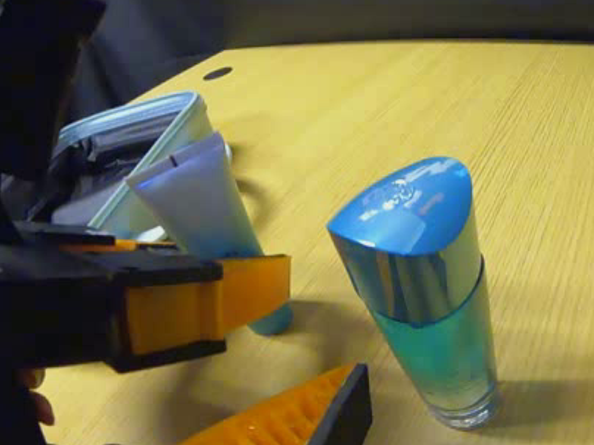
From the viewpoint of this photo, the tube @ column 205, row 207 is 24.1 centimetres away.
The real-world distance between the tube @ column 205, row 207 and point column 278, row 337 is approximately 10.6 centimetres.
Along the camera's viewing axis, point column 488, row 199 is 32.6 centimetres out.
Comparing point column 278, row 337 with point column 166, row 88, the nearer to the camera is point column 278, row 337.
The camera sees point column 424, row 428 at a depth of 20.6 centimetres.
The distance from the camera to point column 155, row 12 is 97.2 centimetres.
The distance from the camera to point column 450, row 47 is 61.3 centimetres.
The camera sees point column 191, row 378 at a depth of 28.6 centimetres.
